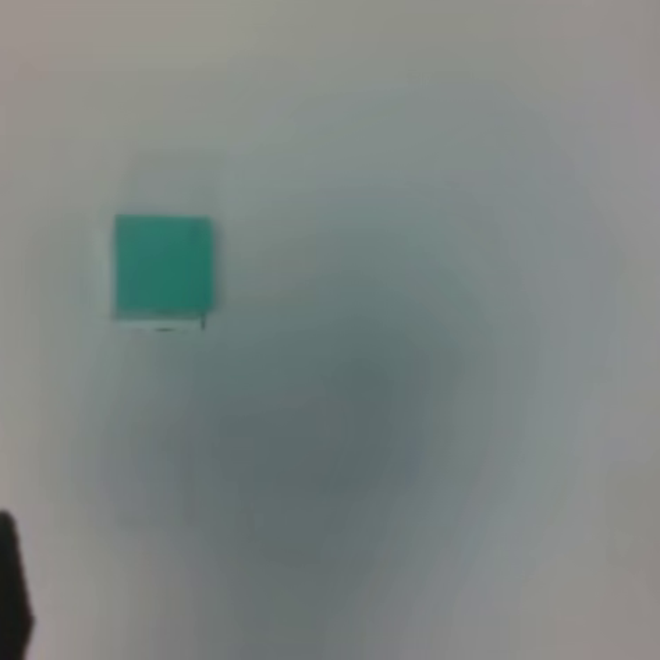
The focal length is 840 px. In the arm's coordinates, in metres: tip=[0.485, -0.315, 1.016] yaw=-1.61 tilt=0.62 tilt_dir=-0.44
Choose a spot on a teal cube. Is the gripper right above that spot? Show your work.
Teal cube: at (162, 268)
Where the gripper would land: (161, 499)
Error right in the picture ≈ -0.006 m
Error up in the picture ≈ 0.097 m
Picture right, in the arm's axes = (cos(yaw), sin(yaw)) = (cos(-1.61), sin(-1.61)) = (-0.039, -0.999)
Picture up, in the arm's axes = (-sin(yaw), cos(yaw)) = (0.999, -0.039)
Move = error right × picture right + error up × picture up = -0.006 × (-0.039, -0.999) + 0.097 × (0.999, -0.039) = (0.097, 0.002) m
Target = tip + move = (0.485, -0.315) + (0.097, 0.002) = (0.582, -0.313) m
Length of the move = √(0.097² + 0.002²) = 0.097 m
Lined up (within 0.02 m)? 0.097 ≥ 0.02, so no
